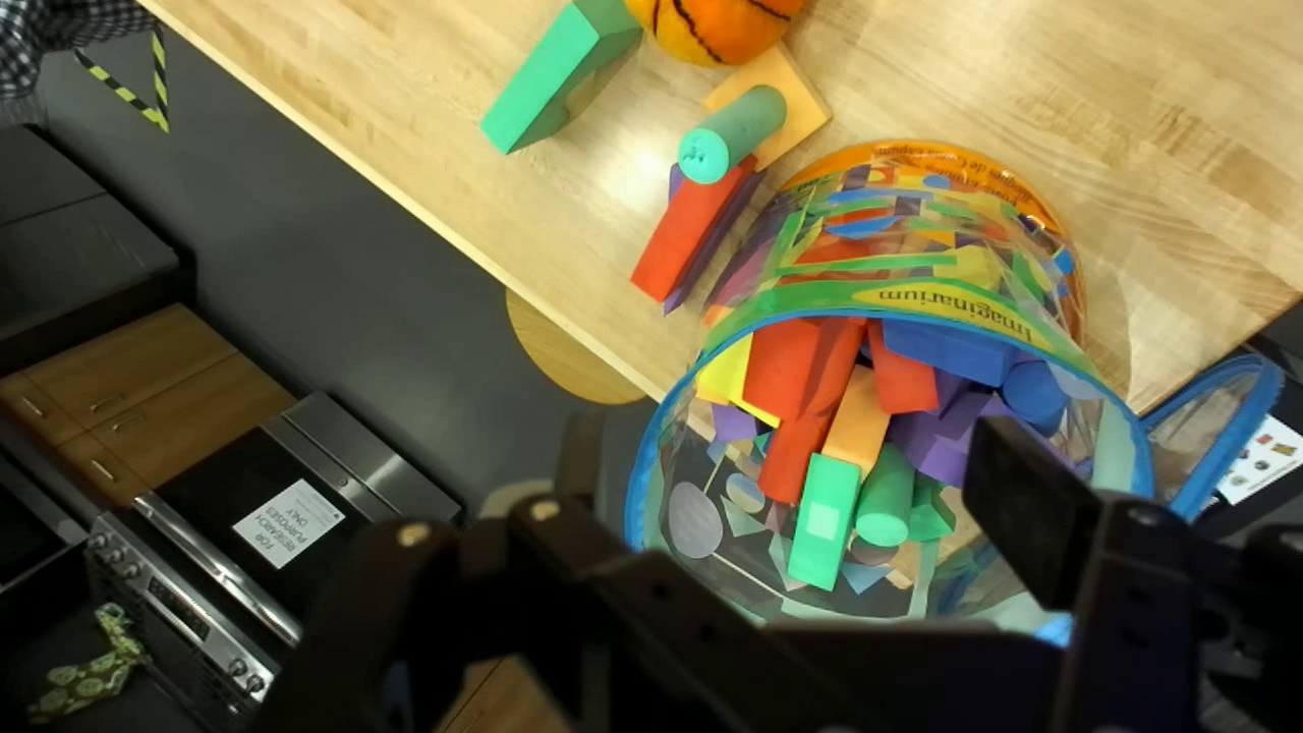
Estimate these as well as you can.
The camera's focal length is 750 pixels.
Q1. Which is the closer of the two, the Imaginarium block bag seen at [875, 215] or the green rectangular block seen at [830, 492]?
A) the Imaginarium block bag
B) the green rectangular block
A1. A)

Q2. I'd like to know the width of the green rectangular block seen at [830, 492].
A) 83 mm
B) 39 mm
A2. B)

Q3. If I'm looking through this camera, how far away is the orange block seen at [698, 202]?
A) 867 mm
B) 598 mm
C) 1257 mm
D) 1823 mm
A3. B)

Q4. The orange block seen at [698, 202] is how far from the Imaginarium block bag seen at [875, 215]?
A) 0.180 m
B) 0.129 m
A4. A)

